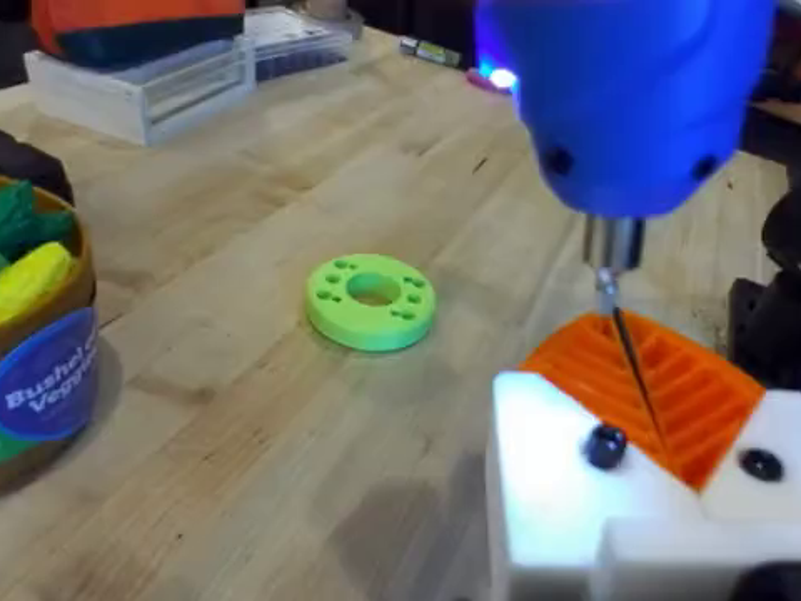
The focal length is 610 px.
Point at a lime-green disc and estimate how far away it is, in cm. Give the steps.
Position in the image: (369, 294)
Opposite edges: (307, 303), (434, 303)
Apparent span = 434 - 307 = 127 px
Actual span ≈ 8.5 cm
Depth = focal length * actual span / apparent span = 610 * 8.5 / 127 = 40.8 cm
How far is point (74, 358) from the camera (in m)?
0.272
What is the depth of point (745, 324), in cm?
46.2
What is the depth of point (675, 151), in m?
0.099
